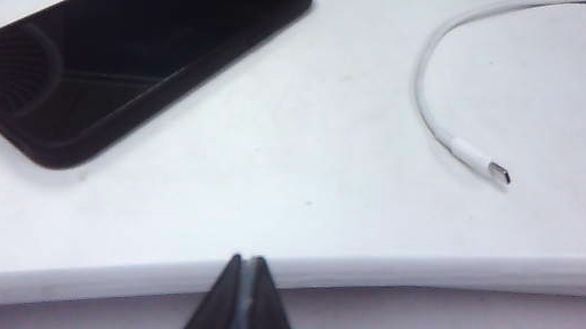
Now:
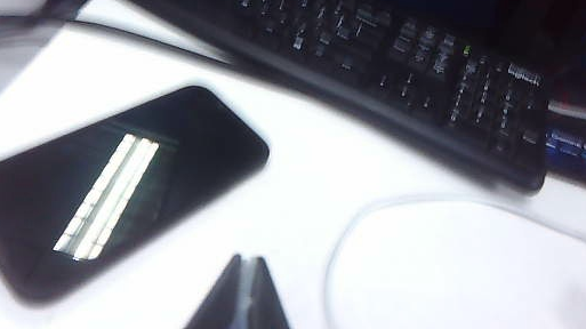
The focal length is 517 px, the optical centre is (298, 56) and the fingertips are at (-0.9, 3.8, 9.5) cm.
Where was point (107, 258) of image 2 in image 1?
[145, 107]
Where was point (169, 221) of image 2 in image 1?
[212, 66]
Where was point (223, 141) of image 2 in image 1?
out of view
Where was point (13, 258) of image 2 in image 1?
[25, 121]
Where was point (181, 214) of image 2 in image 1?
[224, 59]
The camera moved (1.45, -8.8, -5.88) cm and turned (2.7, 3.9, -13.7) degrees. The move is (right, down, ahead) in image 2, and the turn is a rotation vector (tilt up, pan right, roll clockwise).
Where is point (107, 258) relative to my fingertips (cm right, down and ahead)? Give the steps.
Match in image 1: (145, 107)
Lens distortion: small
Without the rotation = (145, 107) rotated by (-2.7, -3.9, 13.7) degrees = (94, 90)
Shift in y = 90 − 258 = -168 px
Pixels from centre = 90 − 56 = 34 px
Depth = (focal length × move down − pixels from centre × move ahead) ÷ shift = (517 × (-8.8) − 34 × (-5.88)) ÷ (-168) = (-4549.6 − (-199.92)) ÷ (-168) = -4349.68 ÷ (-168) = 25.9 cm
Right of the camera = (x − centre x) × depth ÷ focal length = (107 − 298) × 25.9 ÷ 517 = -9.6 cm
Down from the camera = (y − centre y) × depth ÷ focal length = (258 − 56) × 25.9 ÷ 517 = 10.1 cm
Offset = (right, down, depth) − fingertips = (-9.6, 10.1, 25.9) − (-0.9, 3.8, 9.5) = (-8.7, 6.3, 16.4) cm
Between the fingers? no
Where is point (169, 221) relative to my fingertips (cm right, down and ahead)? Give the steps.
Match in image 1: (212, 66)
Lens distortion: small
Without the rotation = (212, 66) rotated by (-2.7, -3.9, 13.7) degrees = (173, 65)
Shift in y = 65 − 221 = -156 px
Pixels from centre = 65 − 56 = 9 px
Depth = (focal length × move down − pixels from centre × move ahead) ÷ shift = (517 × (-8.8) − 9 × (-5.88)) ÷ (-156) = (-4549.6 − (-52.92)) ÷ (-156) = -4496.68 ÷ (-156) = 28.8 cm
Right of the camera = (x − centre x) × depth ÷ focal length = (169 − 298) × 28.8 ÷ 517 = -7.2 cm
Down from the camera = (y − centre y) × depth ÷ focal length = (221 − 56) × 28.8 ÷ 517 = 9.2 cm
Offset = (right, down, depth) − fingertips = (-7.2, 9.2, 28.8) − (-0.9, 3.8, 9.5) = (-6.3, 5.4, 19.3) cm
Between the fingers? no
